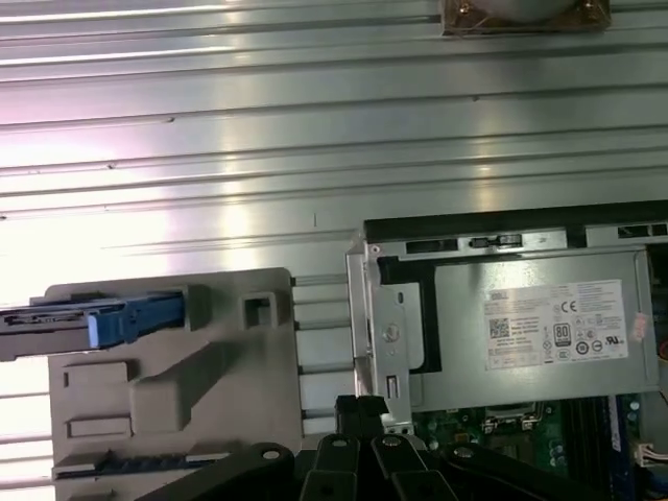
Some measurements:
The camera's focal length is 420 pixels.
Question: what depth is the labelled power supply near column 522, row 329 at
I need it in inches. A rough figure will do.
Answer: 9 inches

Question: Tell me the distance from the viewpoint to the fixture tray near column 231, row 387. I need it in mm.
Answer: 364 millimetres

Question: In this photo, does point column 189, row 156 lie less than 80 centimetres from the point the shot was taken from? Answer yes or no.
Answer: yes

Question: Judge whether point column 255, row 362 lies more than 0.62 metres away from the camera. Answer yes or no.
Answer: no

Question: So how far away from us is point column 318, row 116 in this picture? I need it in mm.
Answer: 382 millimetres

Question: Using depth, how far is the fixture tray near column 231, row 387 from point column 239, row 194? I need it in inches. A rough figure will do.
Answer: 7 inches

